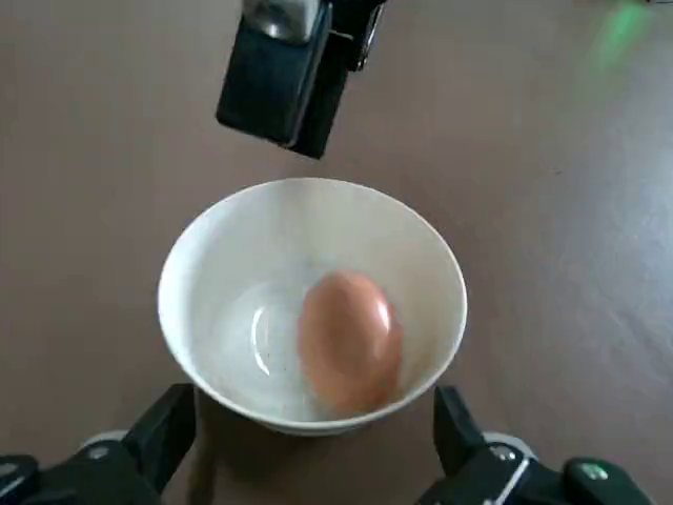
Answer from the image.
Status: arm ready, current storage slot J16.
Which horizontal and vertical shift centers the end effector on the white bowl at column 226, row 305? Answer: 4.0cm to the left and 2.8cm up
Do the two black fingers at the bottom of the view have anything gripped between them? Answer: It's hard to tell, as the fingers are on either side of the white bowl's lower edge but any contact isn't clear.
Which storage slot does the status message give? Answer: The status message gives storage slot J16.
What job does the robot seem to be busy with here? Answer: Handling an egg and a bowl
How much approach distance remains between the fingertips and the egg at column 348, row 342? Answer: 1.1cm
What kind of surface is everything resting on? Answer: Things are resting on a smooth, plain brown surface.
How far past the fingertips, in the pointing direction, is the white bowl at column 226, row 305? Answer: 2.2cm
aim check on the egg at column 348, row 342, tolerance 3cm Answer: Yes
